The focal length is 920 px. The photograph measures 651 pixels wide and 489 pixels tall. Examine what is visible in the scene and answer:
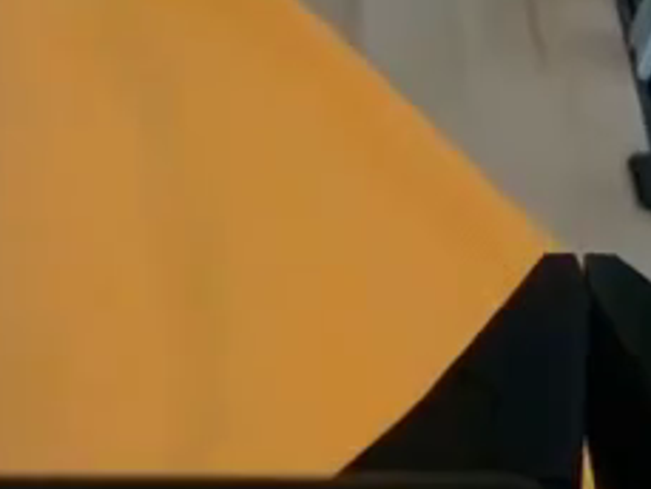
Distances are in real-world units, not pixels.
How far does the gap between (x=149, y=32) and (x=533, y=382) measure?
221 mm

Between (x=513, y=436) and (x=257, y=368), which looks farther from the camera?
(x=257, y=368)

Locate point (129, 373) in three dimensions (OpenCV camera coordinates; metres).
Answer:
(-0.042, 0.028, 0.221)

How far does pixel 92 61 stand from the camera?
10.02 inches

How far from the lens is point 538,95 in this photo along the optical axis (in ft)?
1.201

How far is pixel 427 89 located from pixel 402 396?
0.124 meters

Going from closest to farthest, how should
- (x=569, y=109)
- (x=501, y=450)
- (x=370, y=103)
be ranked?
(x=501, y=450)
(x=370, y=103)
(x=569, y=109)

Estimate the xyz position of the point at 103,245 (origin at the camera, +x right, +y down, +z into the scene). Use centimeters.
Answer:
(-5.0, 0.0, 23.2)

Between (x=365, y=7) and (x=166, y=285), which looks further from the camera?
(x=365, y=7)

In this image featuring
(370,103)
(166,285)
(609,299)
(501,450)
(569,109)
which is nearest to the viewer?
(501,450)

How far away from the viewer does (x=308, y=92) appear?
0.951 ft

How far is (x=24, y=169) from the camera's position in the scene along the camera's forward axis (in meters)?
0.232

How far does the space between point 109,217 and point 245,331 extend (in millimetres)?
43

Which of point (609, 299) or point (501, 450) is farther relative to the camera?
point (609, 299)

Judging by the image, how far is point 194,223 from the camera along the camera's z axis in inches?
9.74

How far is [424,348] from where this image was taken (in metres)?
0.266

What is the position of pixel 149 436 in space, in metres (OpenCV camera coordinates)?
(-0.037, 0.041, 0.216)

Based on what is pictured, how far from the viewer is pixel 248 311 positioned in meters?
0.243

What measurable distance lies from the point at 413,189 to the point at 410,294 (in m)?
0.038

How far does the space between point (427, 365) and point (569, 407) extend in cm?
19.9

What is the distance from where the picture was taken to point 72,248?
0.228 m

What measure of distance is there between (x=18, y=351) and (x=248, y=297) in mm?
56

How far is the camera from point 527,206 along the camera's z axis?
0.325 metres
